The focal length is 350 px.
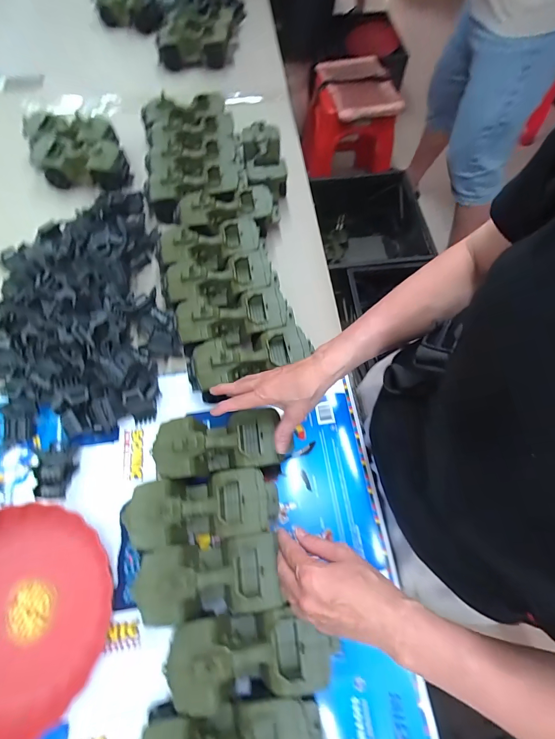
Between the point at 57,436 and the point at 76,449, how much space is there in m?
0.035

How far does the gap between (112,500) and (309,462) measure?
0.932ft

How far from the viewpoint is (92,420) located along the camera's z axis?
531 mm

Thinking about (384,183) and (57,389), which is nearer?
(57,389)

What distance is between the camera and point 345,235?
1.503 meters

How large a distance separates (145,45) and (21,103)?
0.586 metres

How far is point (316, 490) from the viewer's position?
0.508m

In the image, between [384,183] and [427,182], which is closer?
[384,183]

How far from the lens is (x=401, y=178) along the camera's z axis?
1311 millimetres

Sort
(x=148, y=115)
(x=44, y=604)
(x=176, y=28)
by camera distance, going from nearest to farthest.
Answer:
(x=44, y=604) → (x=148, y=115) → (x=176, y=28)

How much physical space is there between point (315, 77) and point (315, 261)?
0.681m

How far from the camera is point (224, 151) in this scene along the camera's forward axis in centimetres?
71.2

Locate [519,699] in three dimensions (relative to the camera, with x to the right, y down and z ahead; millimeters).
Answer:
(170, 231, 246)

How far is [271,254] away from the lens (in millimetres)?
1214

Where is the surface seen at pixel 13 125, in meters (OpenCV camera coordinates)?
(-0.665, -0.614, 0.885)

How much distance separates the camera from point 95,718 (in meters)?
0.399

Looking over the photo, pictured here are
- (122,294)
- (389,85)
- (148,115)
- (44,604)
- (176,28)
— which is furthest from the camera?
(389,85)

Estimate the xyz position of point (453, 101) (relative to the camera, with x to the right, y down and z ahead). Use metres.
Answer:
(0.590, -0.901, 1.179)

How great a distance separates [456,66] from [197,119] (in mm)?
914

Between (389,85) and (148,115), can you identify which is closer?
(148,115)

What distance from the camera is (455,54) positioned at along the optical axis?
3.517 ft

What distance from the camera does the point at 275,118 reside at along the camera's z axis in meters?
0.920

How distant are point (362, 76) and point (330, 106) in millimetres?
172
